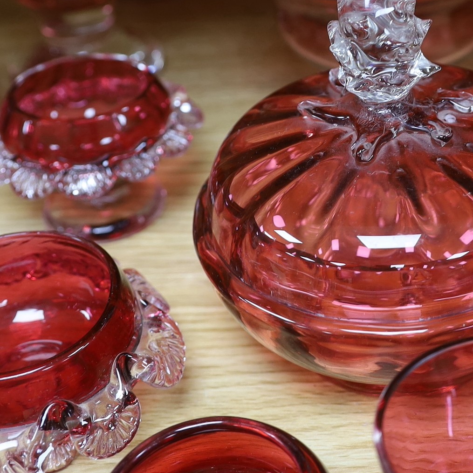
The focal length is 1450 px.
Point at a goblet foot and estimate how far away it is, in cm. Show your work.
Location: (101, 47)
Endpoints: (34, 49), (161, 49)
Apparent span = 161 − 34 = 127 px
Real span ≈ 6.1 cm
Depth = focal length × real span / apparent span = 1450 × 6.1 / 127 = 69.6 cm
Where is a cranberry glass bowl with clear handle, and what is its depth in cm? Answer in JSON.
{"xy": [393, 206], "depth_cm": 48.7}
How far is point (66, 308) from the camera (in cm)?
53.0
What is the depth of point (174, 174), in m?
0.62
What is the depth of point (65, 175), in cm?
56.2
